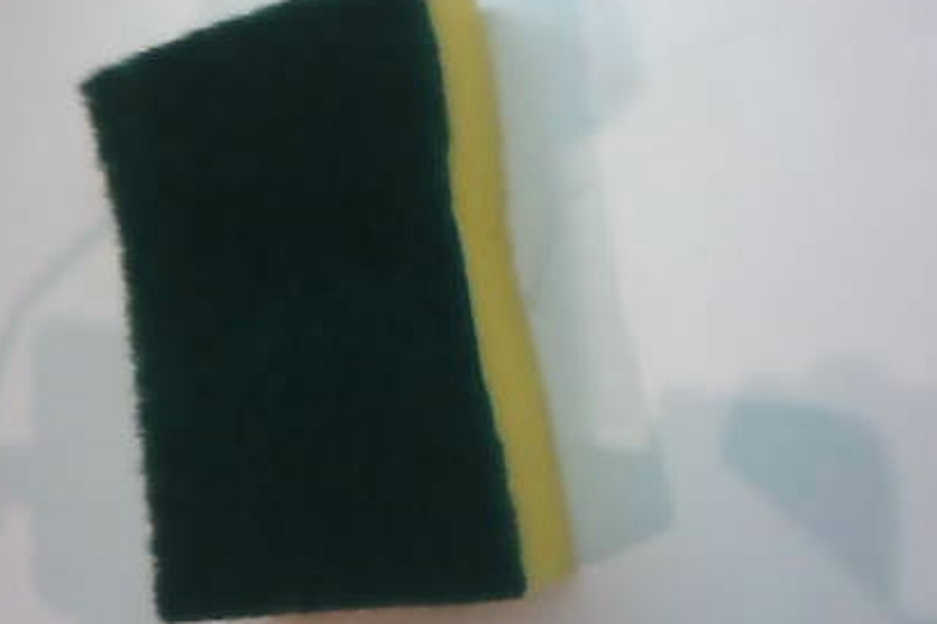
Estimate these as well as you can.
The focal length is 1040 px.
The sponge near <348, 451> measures 0.073 m across.
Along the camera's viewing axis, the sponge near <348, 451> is 0.176 m out.
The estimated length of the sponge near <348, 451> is 0.104 m.
